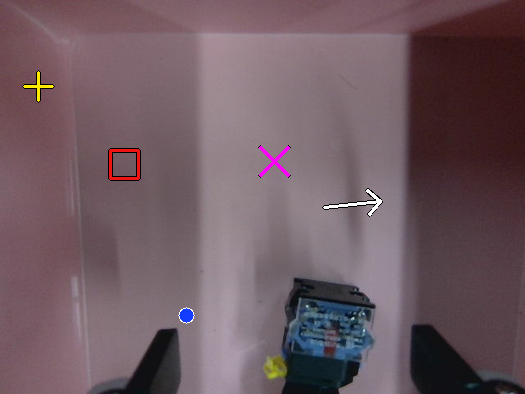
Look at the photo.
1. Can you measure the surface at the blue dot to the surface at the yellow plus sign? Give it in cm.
approximately 12.2 centimetres
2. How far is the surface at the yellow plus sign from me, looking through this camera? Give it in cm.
approximately 15.9 centimetres
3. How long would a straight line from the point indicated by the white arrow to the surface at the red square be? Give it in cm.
approximately 12.3 centimetres
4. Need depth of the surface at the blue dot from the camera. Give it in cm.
approximately 18.7 centimetres
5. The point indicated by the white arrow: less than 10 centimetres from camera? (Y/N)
N
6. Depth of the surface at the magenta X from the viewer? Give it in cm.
approximately 18.0 centimetres
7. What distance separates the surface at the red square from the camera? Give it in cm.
approximately 17.9 centimetres
